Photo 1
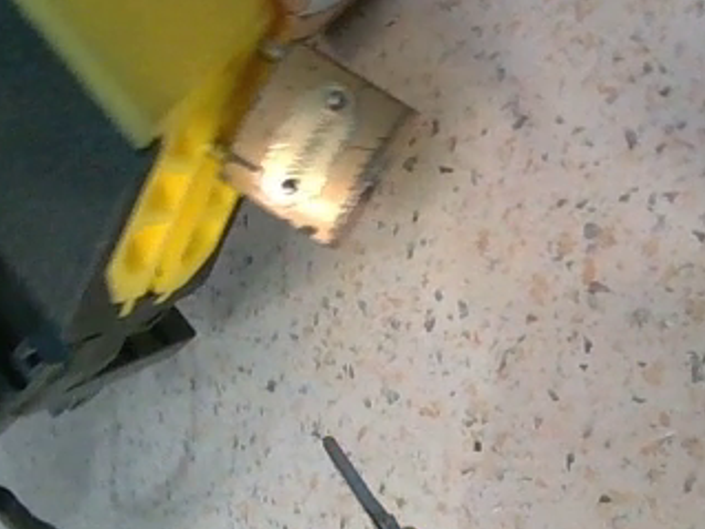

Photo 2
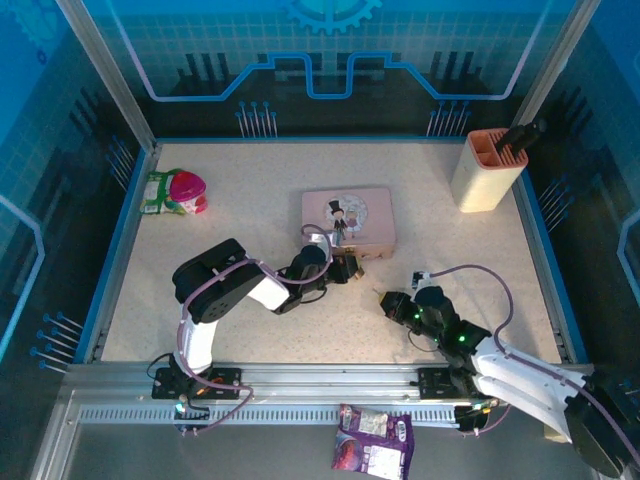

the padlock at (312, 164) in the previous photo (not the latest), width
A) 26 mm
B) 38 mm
A
